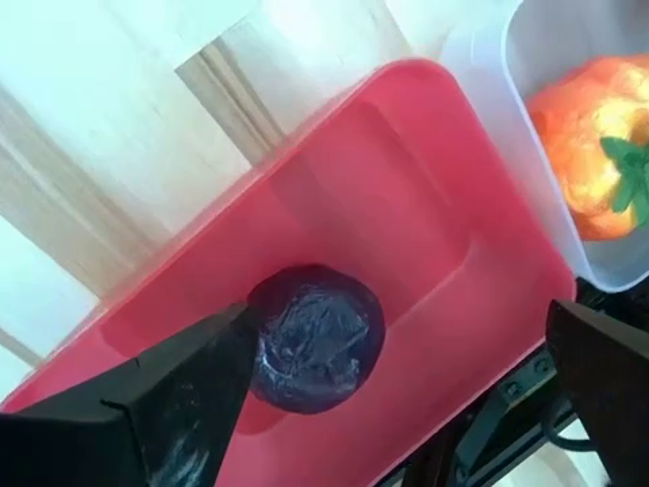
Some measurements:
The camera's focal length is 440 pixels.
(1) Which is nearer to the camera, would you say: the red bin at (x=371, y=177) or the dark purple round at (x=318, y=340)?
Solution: dark purple round
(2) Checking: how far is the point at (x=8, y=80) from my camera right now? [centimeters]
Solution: 16.9
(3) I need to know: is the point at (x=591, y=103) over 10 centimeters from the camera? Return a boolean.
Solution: true
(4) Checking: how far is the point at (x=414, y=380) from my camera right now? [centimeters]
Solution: 21.6
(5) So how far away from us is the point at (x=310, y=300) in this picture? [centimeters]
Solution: 16.8
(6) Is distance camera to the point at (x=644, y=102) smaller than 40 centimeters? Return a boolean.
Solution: true
